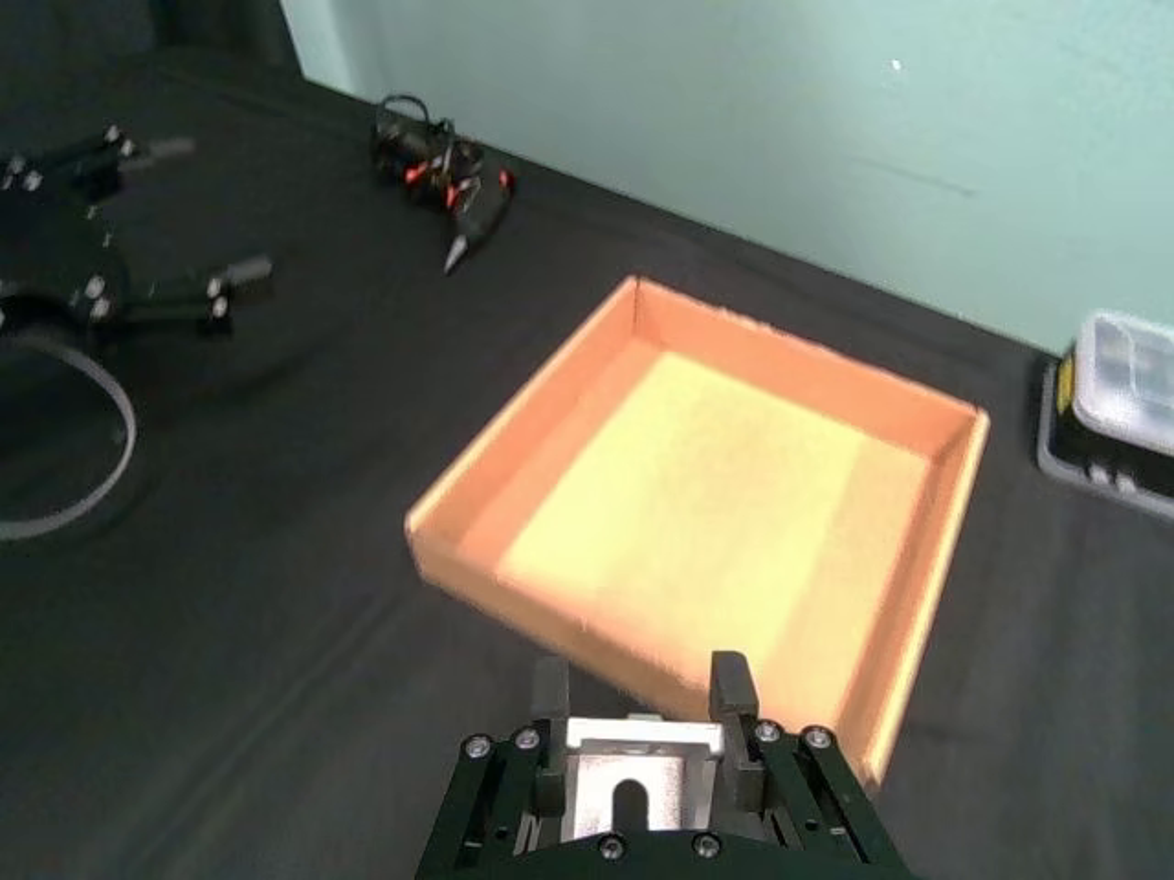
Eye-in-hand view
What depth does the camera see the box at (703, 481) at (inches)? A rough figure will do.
14 in
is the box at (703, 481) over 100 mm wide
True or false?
True
